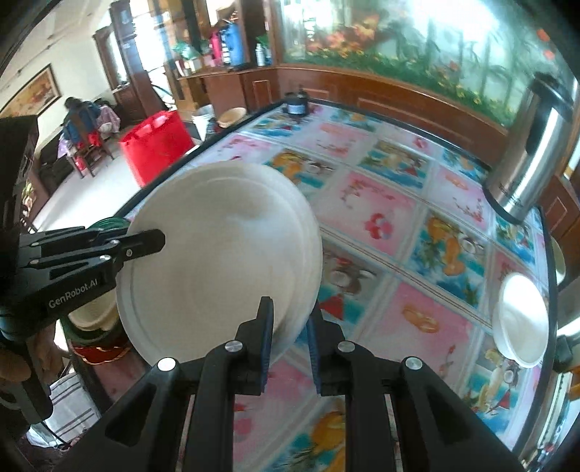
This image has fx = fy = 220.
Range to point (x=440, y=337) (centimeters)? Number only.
19.7
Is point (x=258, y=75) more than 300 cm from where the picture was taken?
No.
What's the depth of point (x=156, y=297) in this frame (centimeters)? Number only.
15.1
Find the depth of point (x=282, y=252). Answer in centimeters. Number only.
15.3
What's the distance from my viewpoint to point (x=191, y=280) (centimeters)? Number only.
16.5
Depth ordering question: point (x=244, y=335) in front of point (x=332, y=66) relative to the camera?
Yes.
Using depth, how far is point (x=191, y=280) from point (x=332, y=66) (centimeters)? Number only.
134.6
